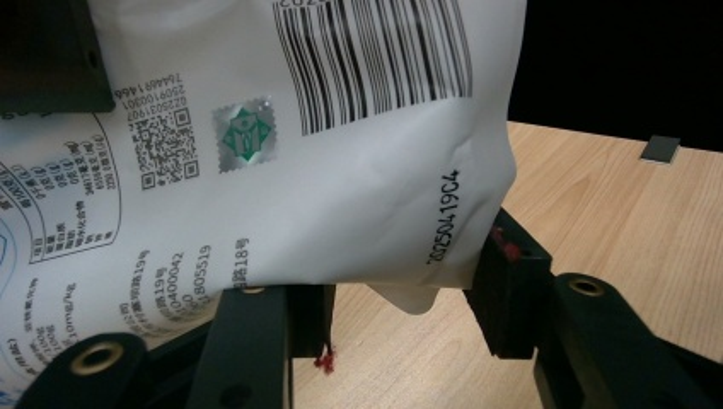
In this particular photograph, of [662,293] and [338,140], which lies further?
[662,293]

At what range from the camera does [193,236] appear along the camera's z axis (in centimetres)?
6.8

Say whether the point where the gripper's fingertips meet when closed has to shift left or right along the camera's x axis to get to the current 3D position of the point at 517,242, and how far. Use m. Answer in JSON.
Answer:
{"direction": "right", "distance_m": 0.021}

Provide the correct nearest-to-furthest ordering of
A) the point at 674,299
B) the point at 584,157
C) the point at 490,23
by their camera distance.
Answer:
the point at 490,23 → the point at 674,299 → the point at 584,157

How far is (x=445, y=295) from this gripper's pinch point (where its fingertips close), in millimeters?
130

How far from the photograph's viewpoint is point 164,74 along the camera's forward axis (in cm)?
6.7

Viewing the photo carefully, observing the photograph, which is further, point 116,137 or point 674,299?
point 674,299

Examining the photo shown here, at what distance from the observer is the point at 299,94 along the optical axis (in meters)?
0.07

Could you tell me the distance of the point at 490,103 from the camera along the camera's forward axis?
0.06 metres

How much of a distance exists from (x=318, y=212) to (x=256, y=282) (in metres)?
0.02

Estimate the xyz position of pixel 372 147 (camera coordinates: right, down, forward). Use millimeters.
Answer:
(2, -9, 62)

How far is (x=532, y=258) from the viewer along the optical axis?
68 millimetres

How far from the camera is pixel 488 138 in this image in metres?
0.07

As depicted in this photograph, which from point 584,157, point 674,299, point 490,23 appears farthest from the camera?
point 584,157

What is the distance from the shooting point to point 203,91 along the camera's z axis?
68mm

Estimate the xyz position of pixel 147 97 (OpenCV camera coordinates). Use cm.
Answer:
(-4.0, -2.0, 6.9)

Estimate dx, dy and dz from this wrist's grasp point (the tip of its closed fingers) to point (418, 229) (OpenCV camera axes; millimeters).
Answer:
(0, -2, -48)

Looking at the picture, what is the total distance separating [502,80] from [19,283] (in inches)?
3.94

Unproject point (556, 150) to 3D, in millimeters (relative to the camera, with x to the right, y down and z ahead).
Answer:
(185, -50, 346)

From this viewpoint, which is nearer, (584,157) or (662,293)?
(662,293)

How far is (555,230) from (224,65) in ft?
0.84

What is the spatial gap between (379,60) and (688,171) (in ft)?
1.13

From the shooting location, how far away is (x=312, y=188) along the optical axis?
63mm

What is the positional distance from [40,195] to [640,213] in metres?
0.32

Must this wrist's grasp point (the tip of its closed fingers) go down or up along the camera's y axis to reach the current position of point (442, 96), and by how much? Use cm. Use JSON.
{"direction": "up", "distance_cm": 2.4}

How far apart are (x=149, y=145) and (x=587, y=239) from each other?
0.868ft

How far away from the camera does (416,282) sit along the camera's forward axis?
74 millimetres
